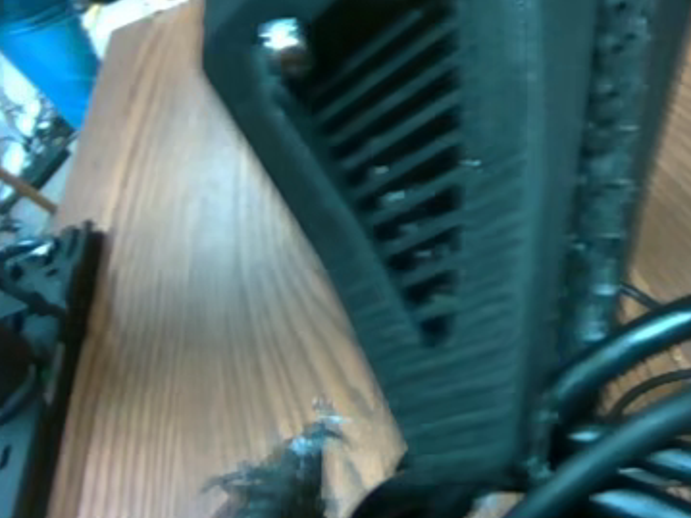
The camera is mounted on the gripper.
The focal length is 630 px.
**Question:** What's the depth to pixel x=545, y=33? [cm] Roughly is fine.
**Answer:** 6

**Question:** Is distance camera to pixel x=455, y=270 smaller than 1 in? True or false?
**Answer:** False.

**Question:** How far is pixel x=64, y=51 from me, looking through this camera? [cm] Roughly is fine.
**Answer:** 131

